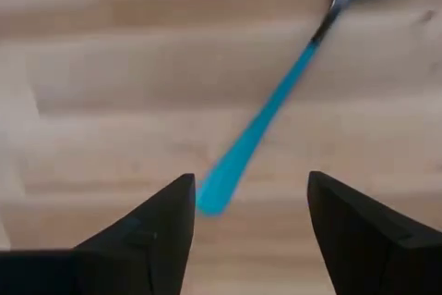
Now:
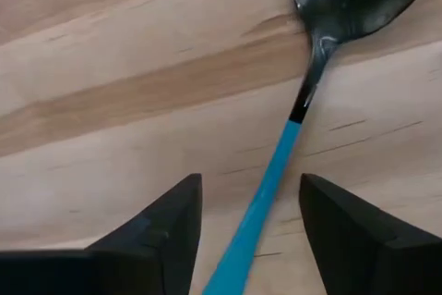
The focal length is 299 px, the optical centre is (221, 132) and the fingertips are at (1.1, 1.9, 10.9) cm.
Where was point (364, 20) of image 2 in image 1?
out of view
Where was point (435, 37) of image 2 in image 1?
[412, 8]
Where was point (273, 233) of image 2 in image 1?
[277, 126]
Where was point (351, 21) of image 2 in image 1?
out of view
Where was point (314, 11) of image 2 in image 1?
out of view
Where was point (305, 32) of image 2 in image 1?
out of view
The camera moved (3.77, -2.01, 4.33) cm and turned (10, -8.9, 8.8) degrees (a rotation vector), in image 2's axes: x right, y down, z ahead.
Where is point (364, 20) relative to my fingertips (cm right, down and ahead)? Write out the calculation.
Same point in image 1: out of view, so can't triangulate
Depth ≈ 9.0 cm
Right of the camera = (x − centre x) × depth ÷ focal length = (364 − 221) × 9.0 ÷ 299 = 4.3 cm
Down from the camera = (y − centre y) × depth ÷ focal length = (20 − 132) × 9.0 ÷ 299 = -3.4 cm
Offset = (right, down, depth) − fingertips = (4.3, -3.4, 9.0) − (1.1, 1.9, 10.9) = (3.2, -5.3, -1.9) cm
Between the fingers? no
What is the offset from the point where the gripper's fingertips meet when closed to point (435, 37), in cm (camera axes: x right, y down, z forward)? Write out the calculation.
Same point in image 1: (412, 8)
Lens distortion: small
Without the rotation = (412, 8) rotated by (-10, 8.9, -8.8) degrees = (449, 23)
Disparity in x = 449 − 435 = 14 px
Pixels from centre = 449 − 221 = 228 px
Depth = (focal length × move right − pixels from centre × move ahead) ÷ disparity = (299 × 3.77 − 228 × 4.33) ÷ 14 = (1127.23 − 987.24) ÷ 14 = 139.99 ÷ 14 = 10.0 cm
Right of the camera = (x − centre x) × depth ÷ focal length = (435 − 221) × 10.0 ÷ 299 = 7.2 cm
Down from the camera = (y − centre y) × depth ÷ focal length = (37 − 132) × 10.0 ÷ 299 = -3.2 cm
Offset = (right, down, depth) − fingertips = (7.2, -3.2, 10.0) − (1.1, 1.9, 10.9) = (6.1, -5.1, -0.9) cm
Between the fingers? no
